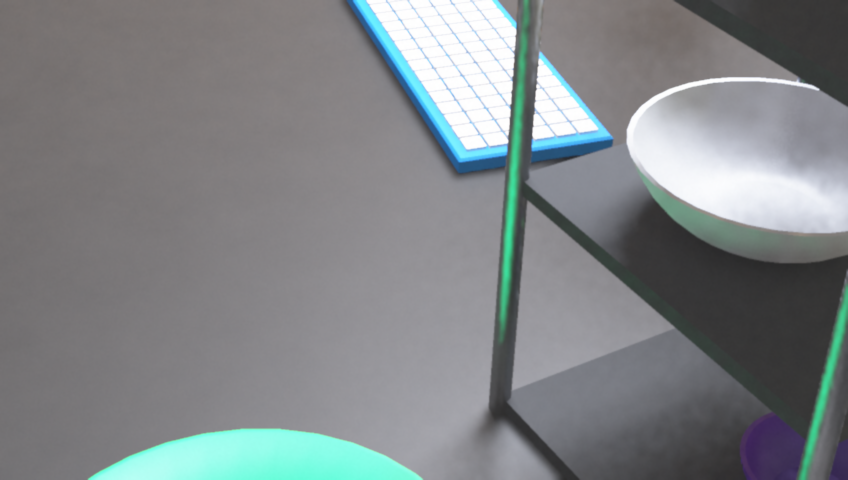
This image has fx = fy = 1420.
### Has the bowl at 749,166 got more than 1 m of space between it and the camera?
no

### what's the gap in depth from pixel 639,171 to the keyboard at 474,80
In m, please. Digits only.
0.476

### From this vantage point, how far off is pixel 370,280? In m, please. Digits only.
0.986

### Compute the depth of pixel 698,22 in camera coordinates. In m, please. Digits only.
1.333

